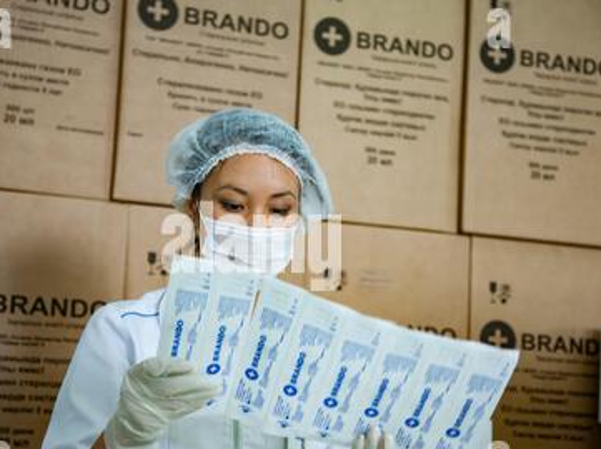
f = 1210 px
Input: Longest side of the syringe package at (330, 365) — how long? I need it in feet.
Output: 1.6 feet
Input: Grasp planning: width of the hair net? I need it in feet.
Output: 0.8 feet
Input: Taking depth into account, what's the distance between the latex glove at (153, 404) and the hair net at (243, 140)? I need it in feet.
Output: 1.6 feet
